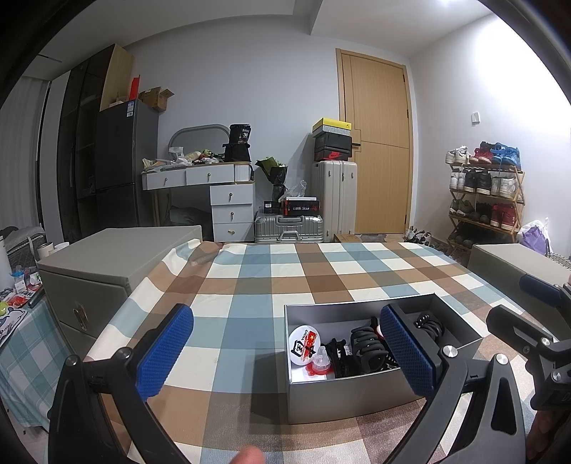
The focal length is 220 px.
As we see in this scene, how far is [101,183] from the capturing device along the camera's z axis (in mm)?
1421

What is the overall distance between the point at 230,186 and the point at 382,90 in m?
1.993

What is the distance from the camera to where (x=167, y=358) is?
2.84 inches

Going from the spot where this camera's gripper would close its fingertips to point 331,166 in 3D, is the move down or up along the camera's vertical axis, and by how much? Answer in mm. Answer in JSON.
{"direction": "up", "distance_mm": 624}

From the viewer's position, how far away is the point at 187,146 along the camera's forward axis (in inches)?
71.19

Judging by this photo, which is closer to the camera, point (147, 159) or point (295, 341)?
point (295, 341)

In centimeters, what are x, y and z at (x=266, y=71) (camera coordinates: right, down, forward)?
(-19.9, -173.3, 170.8)

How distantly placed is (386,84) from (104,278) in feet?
9.299

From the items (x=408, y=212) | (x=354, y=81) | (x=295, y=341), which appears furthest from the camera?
(x=408, y=212)

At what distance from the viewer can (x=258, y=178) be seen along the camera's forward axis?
198.5 centimetres

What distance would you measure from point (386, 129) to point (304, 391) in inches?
100.37

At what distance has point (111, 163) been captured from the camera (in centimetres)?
137.9

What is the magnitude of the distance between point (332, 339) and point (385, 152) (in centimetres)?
238.8

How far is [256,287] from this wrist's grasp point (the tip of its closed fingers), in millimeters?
248

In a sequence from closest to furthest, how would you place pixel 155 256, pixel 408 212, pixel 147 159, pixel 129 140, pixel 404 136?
1. pixel 155 256
2. pixel 129 140
3. pixel 147 159
4. pixel 404 136
5. pixel 408 212

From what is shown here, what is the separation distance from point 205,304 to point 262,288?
101mm

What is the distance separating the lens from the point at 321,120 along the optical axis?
1.591m

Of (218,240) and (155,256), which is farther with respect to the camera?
(218,240)

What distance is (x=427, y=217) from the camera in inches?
81.01

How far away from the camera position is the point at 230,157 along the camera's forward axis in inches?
63.41

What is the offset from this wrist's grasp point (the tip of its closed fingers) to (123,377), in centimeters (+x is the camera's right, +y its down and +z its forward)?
(-5.3, 0.9, -8.4)

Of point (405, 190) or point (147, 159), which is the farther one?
point (405, 190)

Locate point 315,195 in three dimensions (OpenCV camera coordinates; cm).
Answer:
(25.9, -42.4, 189.0)

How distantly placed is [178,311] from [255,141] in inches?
83.41

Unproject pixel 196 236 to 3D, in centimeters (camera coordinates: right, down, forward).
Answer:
(-24.9, -2.0, 57.5)

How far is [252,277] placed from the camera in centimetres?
40.6

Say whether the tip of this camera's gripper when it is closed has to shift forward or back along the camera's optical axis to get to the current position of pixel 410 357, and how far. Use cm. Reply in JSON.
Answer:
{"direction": "back", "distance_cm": 6.2}
